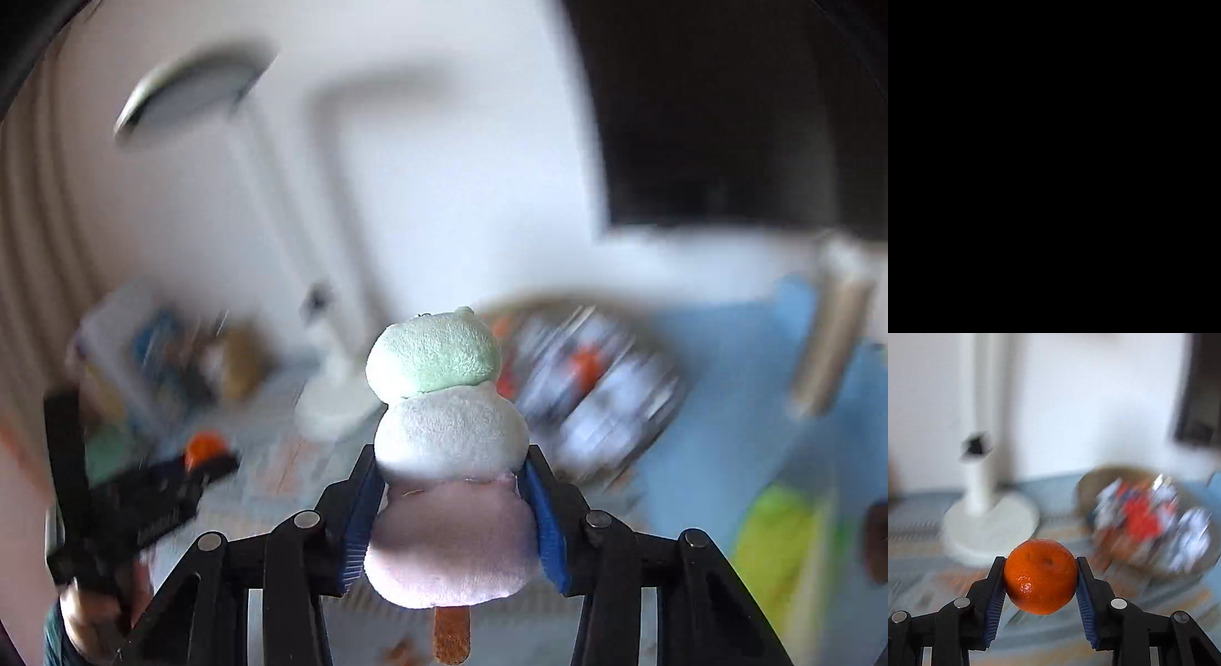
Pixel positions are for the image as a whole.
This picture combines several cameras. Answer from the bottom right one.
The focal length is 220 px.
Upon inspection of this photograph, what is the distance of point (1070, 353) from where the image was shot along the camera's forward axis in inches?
11.61

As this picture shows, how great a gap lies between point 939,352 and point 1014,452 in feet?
0.742

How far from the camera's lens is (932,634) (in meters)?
0.057

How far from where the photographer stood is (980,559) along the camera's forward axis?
27.2cm

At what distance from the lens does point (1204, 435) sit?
13.66 inches

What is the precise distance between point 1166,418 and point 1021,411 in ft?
1.068

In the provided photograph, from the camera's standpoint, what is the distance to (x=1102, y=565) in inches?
11.72

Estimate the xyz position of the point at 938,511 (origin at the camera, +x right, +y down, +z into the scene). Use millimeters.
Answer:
(-209, 20, 348)

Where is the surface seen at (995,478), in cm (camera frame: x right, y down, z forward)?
(-11.3, -4.2, 40.3)

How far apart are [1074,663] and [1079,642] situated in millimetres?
26

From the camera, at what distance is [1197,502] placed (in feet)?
1.134

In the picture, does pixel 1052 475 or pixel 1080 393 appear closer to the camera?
pixel 1080 393

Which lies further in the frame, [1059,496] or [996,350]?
[1059,496]

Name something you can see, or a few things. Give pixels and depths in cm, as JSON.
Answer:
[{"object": "mandarin", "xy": [1040, 577], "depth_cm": 9.5}]

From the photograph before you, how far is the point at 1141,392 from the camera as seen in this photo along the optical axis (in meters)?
0.370

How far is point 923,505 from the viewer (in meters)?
0.353

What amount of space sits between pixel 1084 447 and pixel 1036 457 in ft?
0.326

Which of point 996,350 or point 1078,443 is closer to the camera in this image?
point 996,350
